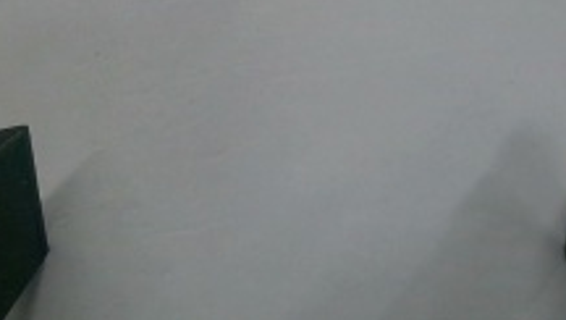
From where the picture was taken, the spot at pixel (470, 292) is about 10 centimeters away.
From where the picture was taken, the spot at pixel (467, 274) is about 10 centimeters away.
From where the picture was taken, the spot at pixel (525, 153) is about 11 centimeters away.
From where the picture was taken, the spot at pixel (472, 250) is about 10 centimeters away.
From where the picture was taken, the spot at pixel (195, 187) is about 10 centimeters away.
